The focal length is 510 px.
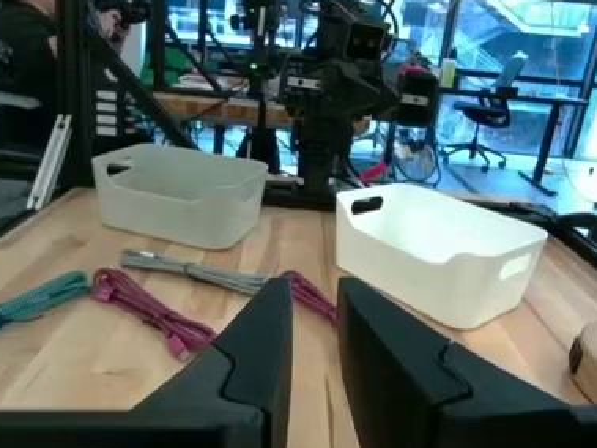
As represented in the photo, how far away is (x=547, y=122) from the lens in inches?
178.02

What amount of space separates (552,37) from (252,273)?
461.9 cm

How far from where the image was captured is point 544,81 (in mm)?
4421

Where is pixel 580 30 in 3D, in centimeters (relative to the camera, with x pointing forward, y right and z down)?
(428.9, 232.6, -159.5)

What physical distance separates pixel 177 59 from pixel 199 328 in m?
1.910

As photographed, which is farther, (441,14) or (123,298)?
(441,14)

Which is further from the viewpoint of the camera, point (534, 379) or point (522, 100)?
point (522, 100)

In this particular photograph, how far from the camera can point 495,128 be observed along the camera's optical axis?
14.933 ft

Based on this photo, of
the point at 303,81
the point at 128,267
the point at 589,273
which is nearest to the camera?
the point at 128,267

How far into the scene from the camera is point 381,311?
9.1 cm

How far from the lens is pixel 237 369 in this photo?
6.7 cm

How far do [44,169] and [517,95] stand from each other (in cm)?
441.8

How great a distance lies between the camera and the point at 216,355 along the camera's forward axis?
0.072m

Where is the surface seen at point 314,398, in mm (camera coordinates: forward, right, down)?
(373, 11, 126)

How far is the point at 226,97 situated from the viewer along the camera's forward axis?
1.790m

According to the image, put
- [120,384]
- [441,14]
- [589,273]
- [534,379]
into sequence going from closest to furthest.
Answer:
[120,384], [534,379], [589,273], [441,14]

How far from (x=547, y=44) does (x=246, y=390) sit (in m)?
4.977

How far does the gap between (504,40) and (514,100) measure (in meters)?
0.505

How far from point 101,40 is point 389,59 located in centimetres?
39.0

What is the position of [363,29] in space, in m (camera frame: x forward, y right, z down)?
(0.583, 0.073, -0.221)

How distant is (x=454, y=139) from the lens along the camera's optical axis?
181.79 inches

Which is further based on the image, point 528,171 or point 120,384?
point 528,171

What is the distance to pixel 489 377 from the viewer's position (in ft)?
0.223
